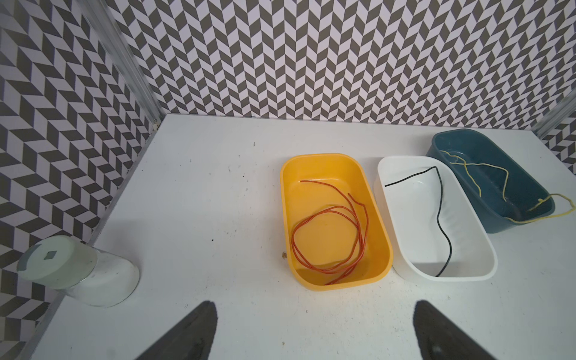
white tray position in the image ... (x=382, y=184)
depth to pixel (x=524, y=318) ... 34.8 cm
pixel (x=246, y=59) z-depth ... 50.8 cm
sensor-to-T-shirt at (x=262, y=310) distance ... not in frame
